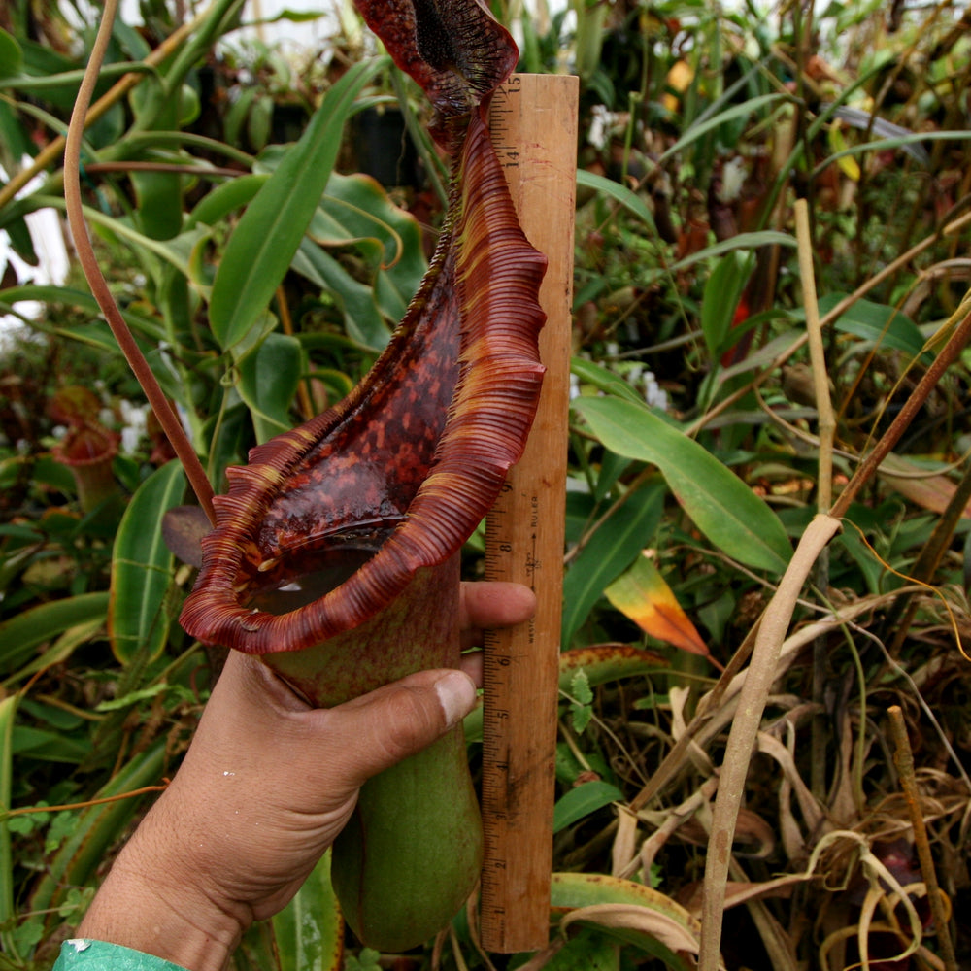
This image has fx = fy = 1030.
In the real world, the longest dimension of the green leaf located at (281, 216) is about 0.167 meters.
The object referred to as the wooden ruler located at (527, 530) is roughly 0.409 meters long.
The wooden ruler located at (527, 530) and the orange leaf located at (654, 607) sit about 0.115 meters from each other.
